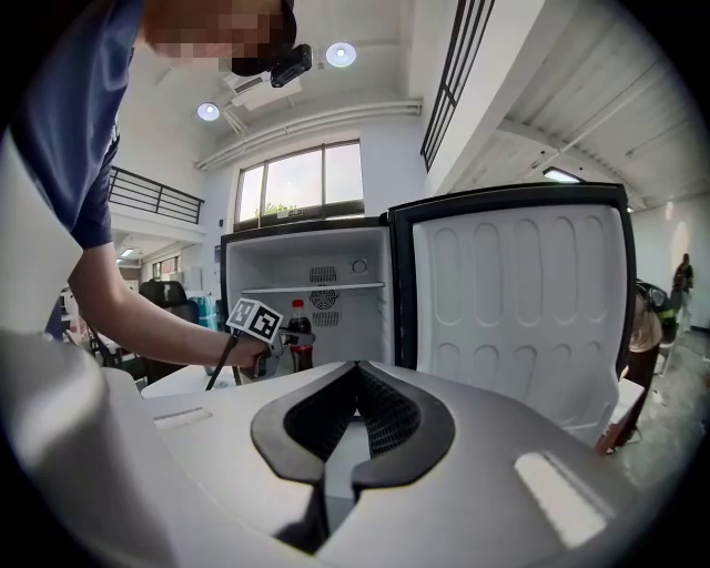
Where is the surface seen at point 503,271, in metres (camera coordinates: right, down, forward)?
(0.201, -0.011, 0.189)

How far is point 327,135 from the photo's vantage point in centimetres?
318.9

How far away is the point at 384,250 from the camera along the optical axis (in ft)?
1.077

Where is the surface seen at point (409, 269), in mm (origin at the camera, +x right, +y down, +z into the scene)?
(83, -16, 258)

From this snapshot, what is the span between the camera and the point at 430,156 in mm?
2496

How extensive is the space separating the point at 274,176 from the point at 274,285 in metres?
4.489

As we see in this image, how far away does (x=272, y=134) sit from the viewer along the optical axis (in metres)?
2.961

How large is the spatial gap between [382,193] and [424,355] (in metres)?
3.324

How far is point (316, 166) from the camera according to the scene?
11.458ft

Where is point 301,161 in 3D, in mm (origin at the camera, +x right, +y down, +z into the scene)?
(-1393, -2923, 3548)

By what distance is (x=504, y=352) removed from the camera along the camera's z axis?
185 millimetres

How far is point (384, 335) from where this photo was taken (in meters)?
0.378

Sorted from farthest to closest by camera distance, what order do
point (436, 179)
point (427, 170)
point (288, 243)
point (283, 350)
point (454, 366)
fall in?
point (427, 170)
point (436, 179)
point (288, 243)
point (283, 350)
point (454, 366)

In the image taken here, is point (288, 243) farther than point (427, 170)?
No

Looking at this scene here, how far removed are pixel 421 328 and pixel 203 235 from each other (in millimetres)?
5509

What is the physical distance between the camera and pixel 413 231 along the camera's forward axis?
252mm

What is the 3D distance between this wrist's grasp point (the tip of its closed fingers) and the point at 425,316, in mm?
181

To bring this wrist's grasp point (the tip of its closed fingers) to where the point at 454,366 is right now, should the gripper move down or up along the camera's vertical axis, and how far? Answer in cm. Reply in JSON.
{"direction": "down", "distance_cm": 8.5}

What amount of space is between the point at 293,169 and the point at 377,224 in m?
4.484

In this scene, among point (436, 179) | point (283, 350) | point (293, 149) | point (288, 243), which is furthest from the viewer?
point (293, 149)

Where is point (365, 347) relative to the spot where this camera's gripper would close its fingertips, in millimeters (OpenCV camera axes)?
(33, 169, 413)

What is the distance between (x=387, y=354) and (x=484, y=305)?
21.9 centimetres

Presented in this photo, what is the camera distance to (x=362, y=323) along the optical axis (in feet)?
1.718

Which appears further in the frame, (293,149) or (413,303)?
(293,149)

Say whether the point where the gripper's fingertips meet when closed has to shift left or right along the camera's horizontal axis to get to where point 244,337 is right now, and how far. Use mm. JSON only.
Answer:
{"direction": "left", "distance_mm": 215}

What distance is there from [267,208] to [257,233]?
4235 mm

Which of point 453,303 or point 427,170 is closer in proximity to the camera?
point 453,303
